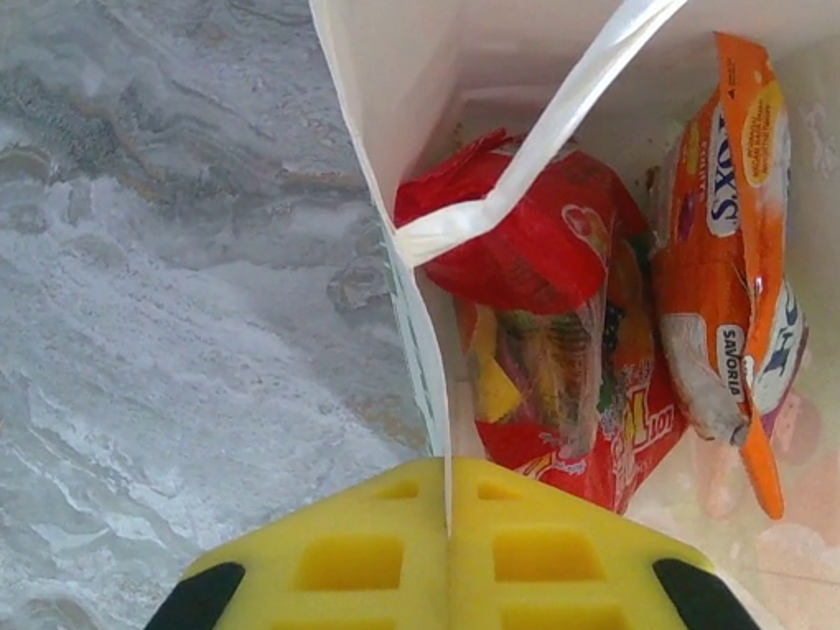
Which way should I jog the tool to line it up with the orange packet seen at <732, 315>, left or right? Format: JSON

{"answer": "right"}

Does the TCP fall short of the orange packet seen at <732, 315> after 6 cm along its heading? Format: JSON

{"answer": true}

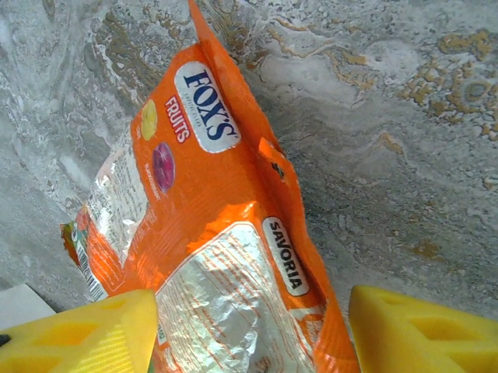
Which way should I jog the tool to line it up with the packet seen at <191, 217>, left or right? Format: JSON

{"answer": "left"}

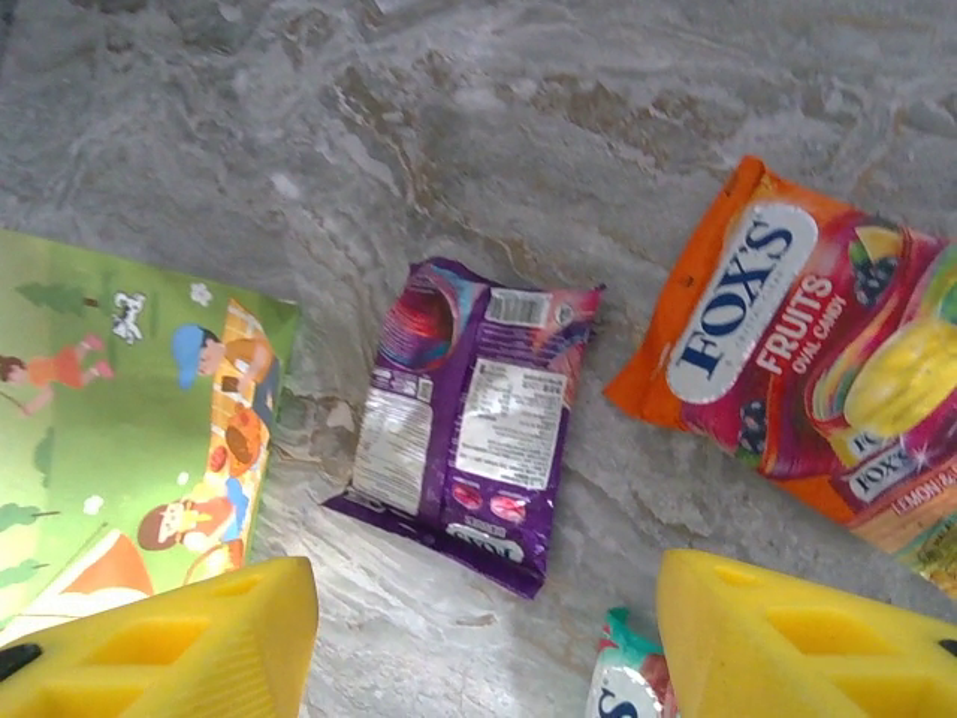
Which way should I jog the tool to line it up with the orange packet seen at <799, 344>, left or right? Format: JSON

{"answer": "right"}

